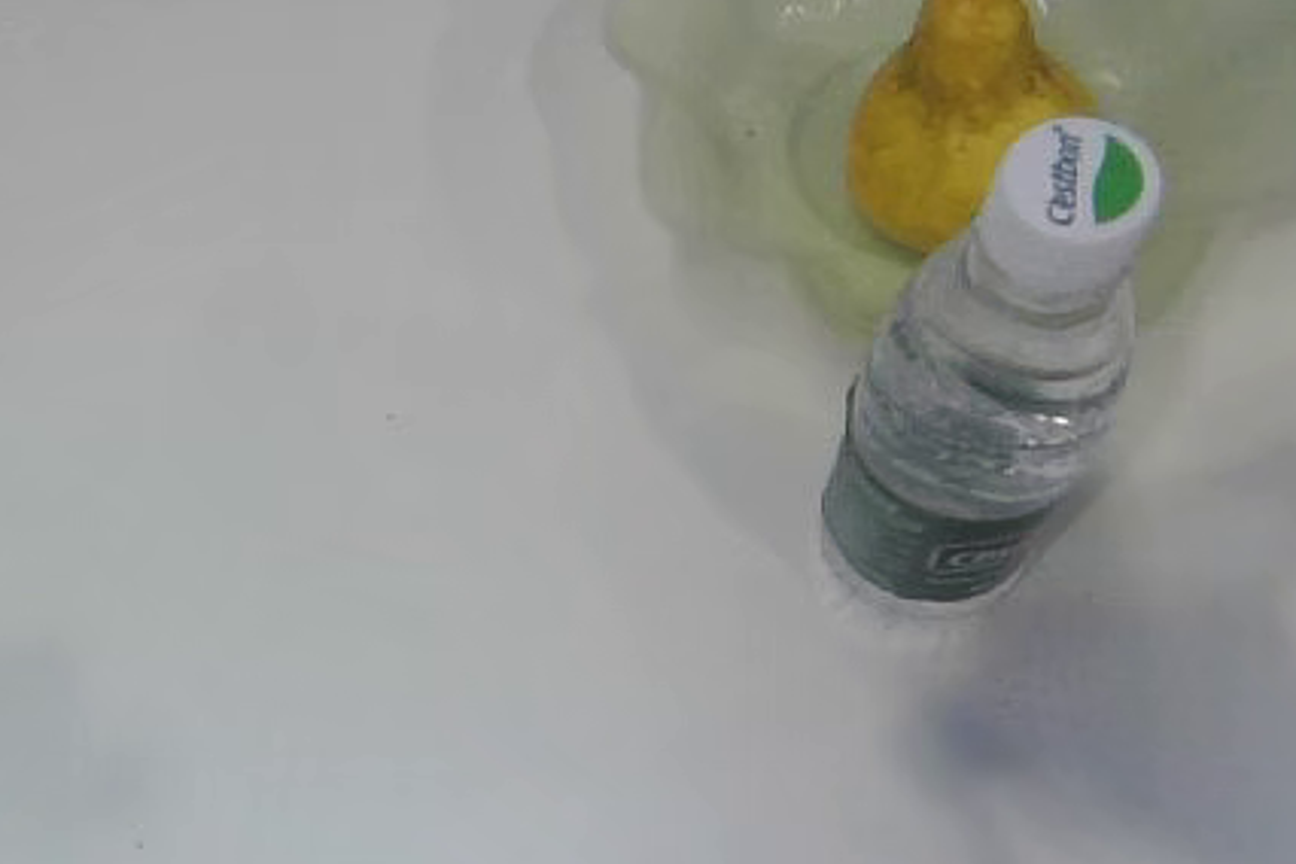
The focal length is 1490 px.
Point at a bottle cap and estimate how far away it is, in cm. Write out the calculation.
Position in the image: (1066, 214)
Edges: (999, 172), (1138, 241)
Size in the image = sqrt((1138 - 999)^2 + (241 - 172)^2) = 155 px
True size: about 3.0 cm
Distance = focal length * true size / size in the image = 1490 * 3.0 / 155 = 28.8 cm
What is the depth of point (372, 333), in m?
0.512
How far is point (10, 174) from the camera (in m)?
0.555
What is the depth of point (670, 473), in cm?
47.9
